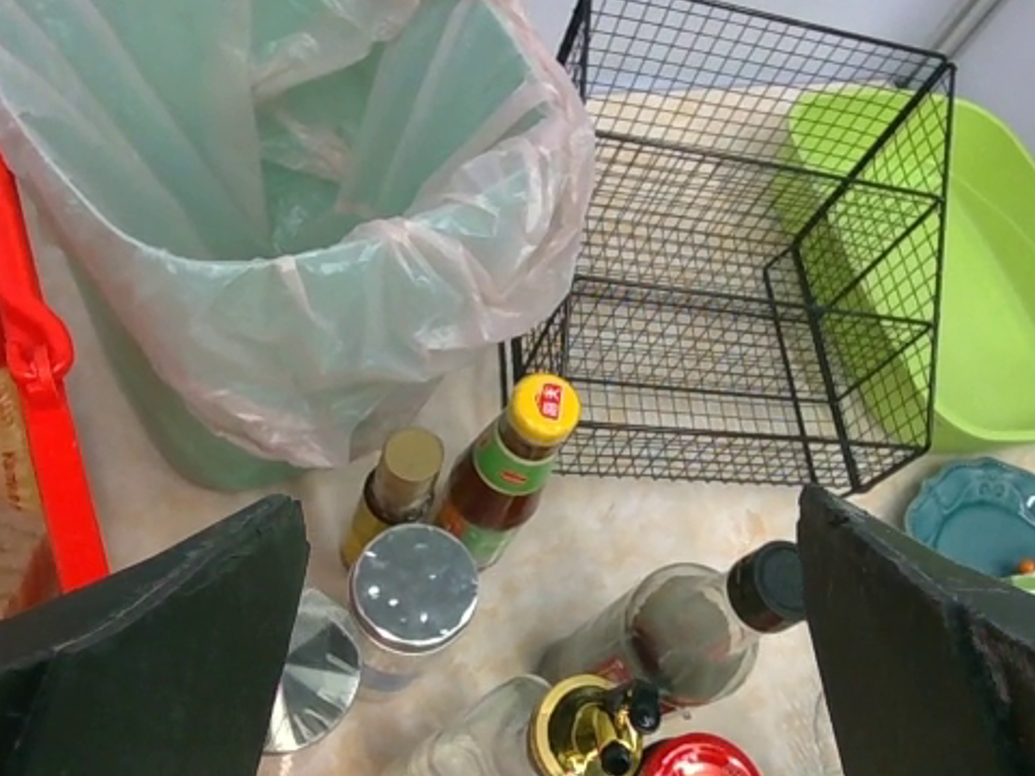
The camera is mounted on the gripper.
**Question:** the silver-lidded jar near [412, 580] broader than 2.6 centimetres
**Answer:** Yes.

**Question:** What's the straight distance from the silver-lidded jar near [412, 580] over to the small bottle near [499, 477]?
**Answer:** 7.3 centimetres.

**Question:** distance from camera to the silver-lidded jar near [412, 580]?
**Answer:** 37.6 centimetres.

